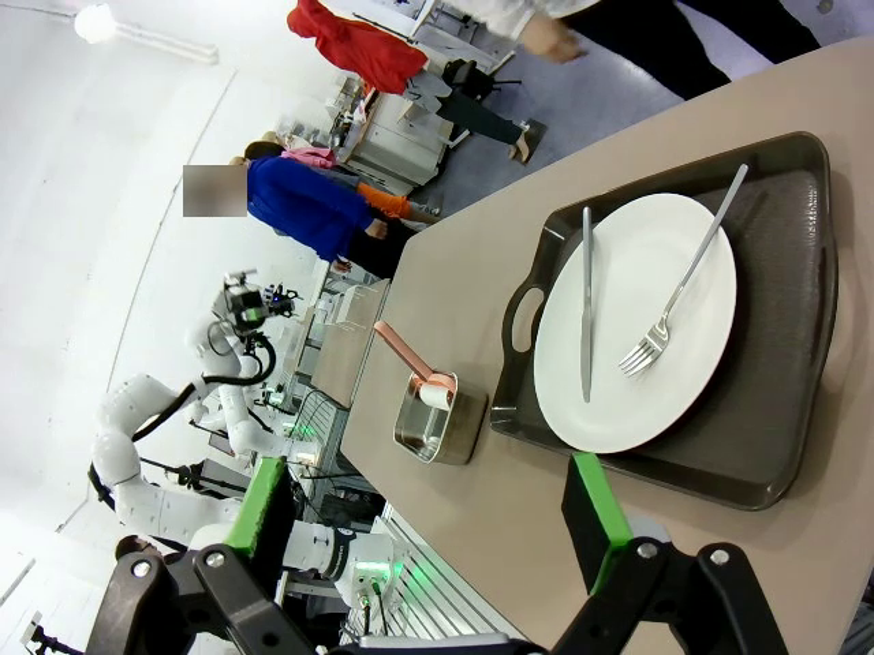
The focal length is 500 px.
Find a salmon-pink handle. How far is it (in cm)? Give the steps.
Pixel: (417, 365)
Edge pixels: (376, 324), (429, 377)
Apparent size = √((429 − 376)² + (377 − 324)²) = 75 px
Actual size ≈ 10.7 cm
Distance from the camera = focal length × actual size / apparent size = 500 × 10.7 / 75 = 71.3 cm
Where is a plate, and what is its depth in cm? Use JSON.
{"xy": [647, 242], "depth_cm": 45.2}
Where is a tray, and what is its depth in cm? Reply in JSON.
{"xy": [732, 450], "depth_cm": 31.7}
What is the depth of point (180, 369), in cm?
424.1
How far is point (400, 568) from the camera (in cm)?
102.4
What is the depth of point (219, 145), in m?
4.272
